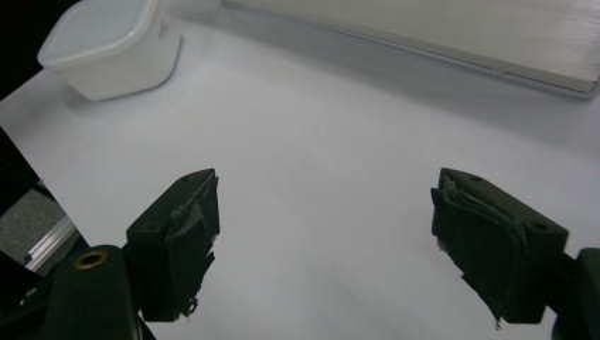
Query: what is distance of pixel column 220, row 254 to the camera
(Unit: centimetres)
Result: 22.1
Query: How much is the distance from pixel column 334, row 177 to pixel column 303, row 189 (centimetres)?
Result: 2.5
Query: Need to know if pixel column 167, row 139 is further from the camera than pixel column 450, row 156. Reply YES or NO.
Result: YES.
Query: depth of pixel column 549, row 221
(Unit: centimetres)
Result: 6.7
Query: Which one is less deep in the scene, pixel column 303, row 189 or pixel column 358, row 285?
Result: pixel column 358, row 285
Query: Find the depth of pixel column 334, row 177. (Unit: centimetres)
Result: 22.8
